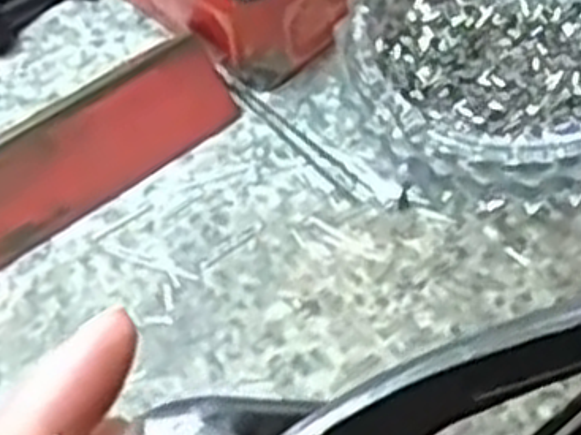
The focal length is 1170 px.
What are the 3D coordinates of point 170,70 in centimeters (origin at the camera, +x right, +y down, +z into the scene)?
(-4.3, -5.4, 43.9)

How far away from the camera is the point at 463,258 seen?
404mm

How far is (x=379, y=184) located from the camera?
426 mm

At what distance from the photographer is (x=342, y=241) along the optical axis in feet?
1.35

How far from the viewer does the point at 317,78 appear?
458 mm

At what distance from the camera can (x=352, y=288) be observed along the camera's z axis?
1.315 ft

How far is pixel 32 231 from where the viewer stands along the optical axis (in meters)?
0.42

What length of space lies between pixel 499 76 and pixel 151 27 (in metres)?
0.14

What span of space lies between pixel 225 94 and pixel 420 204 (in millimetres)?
87

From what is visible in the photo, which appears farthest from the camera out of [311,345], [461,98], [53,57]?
[53,57]

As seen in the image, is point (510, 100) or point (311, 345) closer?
point (311, 345)

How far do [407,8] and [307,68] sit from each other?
0.05 m

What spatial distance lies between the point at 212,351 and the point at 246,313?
0.056 ft

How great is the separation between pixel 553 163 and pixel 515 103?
3.8cm

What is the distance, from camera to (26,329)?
40.2 centimetres

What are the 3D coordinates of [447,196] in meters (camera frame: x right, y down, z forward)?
(0.056, -0.007, 0.417)

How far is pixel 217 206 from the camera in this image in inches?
16.76

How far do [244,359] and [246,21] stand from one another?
0.12 m

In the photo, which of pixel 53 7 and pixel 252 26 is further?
pixel 53 7

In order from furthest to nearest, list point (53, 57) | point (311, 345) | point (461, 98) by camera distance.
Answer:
point (53, 57) → point (461, 98) → point (311, 345)

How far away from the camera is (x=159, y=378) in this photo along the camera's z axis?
38.7 cm

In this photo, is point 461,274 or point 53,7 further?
point 53,7

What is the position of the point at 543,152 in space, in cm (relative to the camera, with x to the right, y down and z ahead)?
(8.8, -2.3, 40.2)
